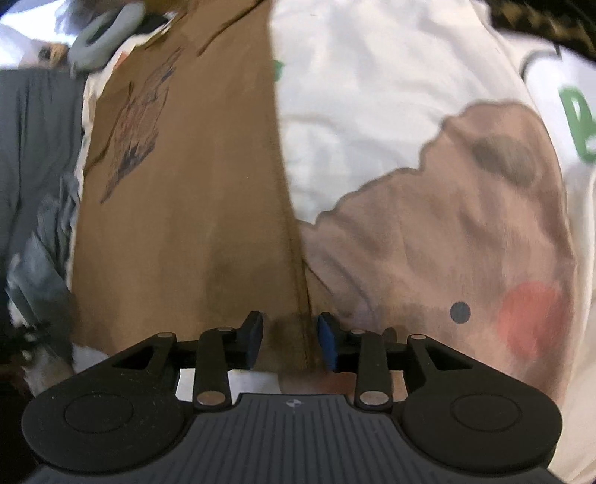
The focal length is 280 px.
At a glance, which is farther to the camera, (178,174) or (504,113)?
(178,174)

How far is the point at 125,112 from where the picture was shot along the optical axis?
42.5 cm

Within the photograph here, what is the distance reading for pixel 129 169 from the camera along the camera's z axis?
1.080 feet

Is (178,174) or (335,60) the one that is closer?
(335,60)

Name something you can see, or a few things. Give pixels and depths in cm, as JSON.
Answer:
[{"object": "bedsheet", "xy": [373, 112], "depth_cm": 14.3}, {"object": "brown T-shirt", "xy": [186, 223], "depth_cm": 21.5}]

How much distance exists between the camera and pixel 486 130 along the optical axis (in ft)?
0.340

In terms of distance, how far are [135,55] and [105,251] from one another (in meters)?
0.517

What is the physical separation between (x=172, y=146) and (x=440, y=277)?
277mm

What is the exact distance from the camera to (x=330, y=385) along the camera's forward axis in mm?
131

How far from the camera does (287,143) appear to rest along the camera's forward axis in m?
0.176

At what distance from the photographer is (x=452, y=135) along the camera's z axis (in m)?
0.117

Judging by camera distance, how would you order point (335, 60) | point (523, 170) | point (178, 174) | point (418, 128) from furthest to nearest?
point (178, 174), point (335, 60), point (418, 128), point (523, 170)

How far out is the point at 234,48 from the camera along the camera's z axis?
9.01 inches

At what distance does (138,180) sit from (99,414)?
33.2 cm

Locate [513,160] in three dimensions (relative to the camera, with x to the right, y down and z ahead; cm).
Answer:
(10.0, -4.5, 9.6)

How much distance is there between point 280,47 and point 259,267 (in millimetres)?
195

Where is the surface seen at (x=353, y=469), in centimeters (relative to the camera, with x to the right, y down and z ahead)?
(0.9, 3.5, 3.5)

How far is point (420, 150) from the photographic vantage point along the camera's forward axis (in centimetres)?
12.7
